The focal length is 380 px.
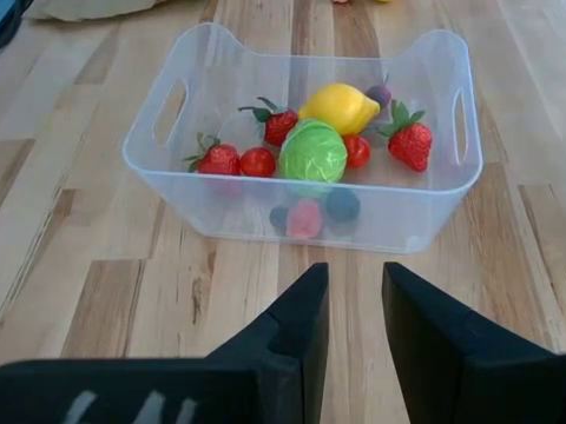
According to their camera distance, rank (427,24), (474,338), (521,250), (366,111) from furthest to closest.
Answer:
(427,24), (366,111), (521,250), (474,338)

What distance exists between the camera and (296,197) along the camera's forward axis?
8.37 inches

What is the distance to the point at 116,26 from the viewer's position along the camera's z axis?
1.458 ft

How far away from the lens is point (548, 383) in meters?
0.037

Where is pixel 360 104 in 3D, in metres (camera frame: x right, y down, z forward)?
(0.058, -0.080, 0.280)

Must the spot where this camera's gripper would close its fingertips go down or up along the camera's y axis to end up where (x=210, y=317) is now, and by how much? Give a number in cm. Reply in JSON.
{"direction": "down", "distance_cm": 4.8}

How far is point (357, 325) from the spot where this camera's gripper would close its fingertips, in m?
0.138

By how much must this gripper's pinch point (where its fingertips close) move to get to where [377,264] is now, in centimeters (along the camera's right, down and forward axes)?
(4.2, 1.6, 14.5)

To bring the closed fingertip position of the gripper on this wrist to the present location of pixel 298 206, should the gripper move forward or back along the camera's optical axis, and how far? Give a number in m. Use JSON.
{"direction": "forward", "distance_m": 0.113}

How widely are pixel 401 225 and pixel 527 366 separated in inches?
7.42

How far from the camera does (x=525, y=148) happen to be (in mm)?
287

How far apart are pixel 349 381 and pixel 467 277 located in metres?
0.101

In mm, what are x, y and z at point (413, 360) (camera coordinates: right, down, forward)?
(27, 31, 77)

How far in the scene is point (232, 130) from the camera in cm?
33.6

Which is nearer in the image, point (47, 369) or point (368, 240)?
point (47, 369)

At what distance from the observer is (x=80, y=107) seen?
0.375 meters

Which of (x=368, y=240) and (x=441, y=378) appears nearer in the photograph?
(x=441, y=378)

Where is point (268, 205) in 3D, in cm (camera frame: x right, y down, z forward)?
(-0.8, -0.4, 22.5)

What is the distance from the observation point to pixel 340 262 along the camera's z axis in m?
0.257

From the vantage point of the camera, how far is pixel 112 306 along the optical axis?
26.1 centimetres

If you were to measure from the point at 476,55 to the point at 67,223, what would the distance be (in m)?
0.386

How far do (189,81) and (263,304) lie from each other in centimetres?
17.2

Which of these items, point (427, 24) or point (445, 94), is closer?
point (445, 94)

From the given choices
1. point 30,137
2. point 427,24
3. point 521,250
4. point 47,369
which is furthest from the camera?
point 427,24

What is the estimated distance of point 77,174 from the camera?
0.329m

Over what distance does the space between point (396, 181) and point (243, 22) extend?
0.263 m

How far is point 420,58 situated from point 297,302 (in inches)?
10.66
